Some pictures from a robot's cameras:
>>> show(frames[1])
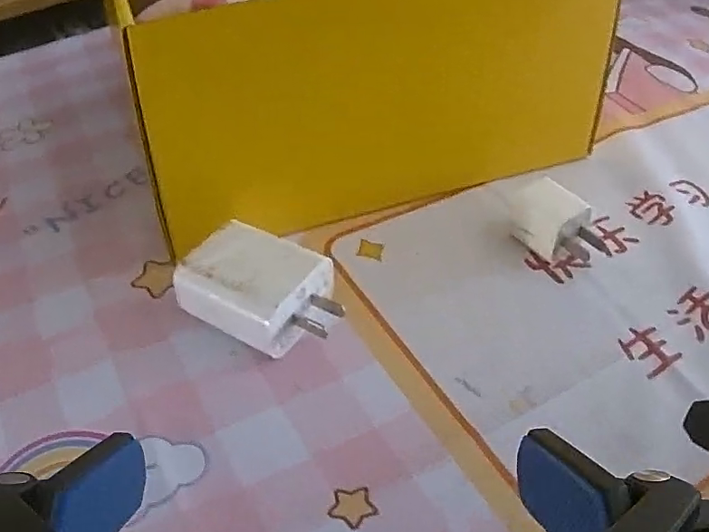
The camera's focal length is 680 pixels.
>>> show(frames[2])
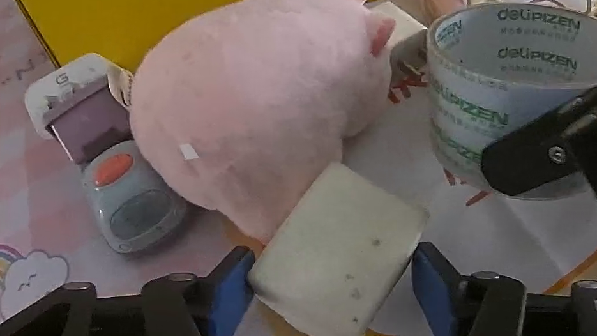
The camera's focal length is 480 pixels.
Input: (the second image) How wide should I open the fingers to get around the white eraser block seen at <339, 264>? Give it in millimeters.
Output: 41
